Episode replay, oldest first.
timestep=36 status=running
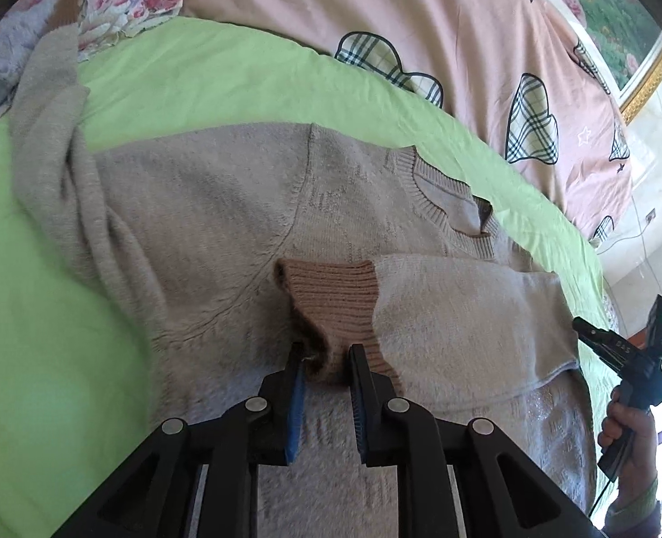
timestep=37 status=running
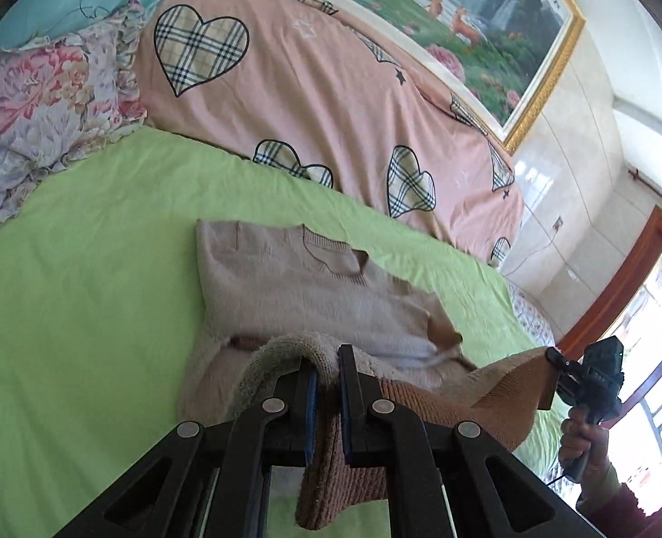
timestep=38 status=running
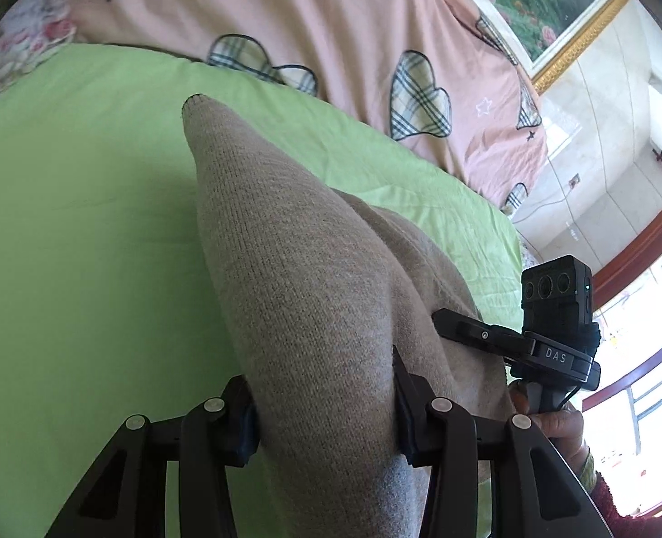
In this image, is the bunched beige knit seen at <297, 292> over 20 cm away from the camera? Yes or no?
no
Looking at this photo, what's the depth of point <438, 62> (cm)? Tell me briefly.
36.7 cm, roughly.
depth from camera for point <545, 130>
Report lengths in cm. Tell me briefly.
Estimated at 63.1 cm.
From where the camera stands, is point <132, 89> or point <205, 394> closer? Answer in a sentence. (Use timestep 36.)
The closer one is point <205, 394>.
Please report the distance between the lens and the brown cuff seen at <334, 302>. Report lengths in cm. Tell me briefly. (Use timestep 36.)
Around 13.6 cm.
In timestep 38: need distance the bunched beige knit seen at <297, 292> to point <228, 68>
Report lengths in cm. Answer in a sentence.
It's about 40.7 cm.
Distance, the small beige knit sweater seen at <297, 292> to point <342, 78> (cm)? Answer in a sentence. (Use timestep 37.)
The distance is about 45.3 cm.
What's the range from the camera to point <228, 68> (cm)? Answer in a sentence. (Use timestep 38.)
The camera is 31.4 cm from point <228, 68>.
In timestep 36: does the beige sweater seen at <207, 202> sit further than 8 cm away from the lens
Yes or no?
yes
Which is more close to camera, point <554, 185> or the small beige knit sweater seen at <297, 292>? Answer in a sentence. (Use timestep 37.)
The small beige knit sweater seen at <297, 292> is closer.
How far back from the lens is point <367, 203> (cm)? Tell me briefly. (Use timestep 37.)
Depth: 71.2 cm.
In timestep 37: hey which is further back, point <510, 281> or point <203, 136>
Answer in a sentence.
Point <510, 281> is further away.
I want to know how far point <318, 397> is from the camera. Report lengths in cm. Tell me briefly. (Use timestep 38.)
7.5 cm.
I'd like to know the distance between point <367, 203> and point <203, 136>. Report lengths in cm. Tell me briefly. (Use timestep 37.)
About 43.4 cm, straight-line.
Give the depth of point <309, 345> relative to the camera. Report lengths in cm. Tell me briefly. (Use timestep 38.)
Maybe 8.1 cm.
